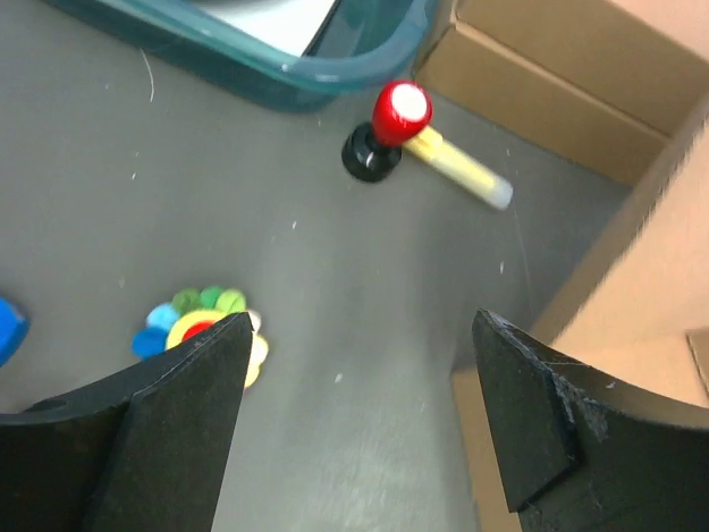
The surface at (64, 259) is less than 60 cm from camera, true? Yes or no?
Yes
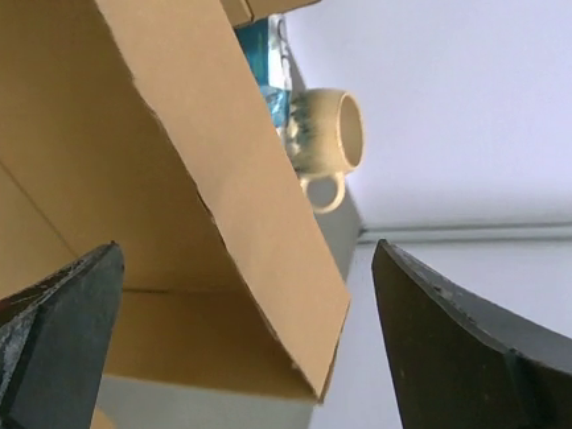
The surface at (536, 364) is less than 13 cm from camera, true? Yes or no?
Yes
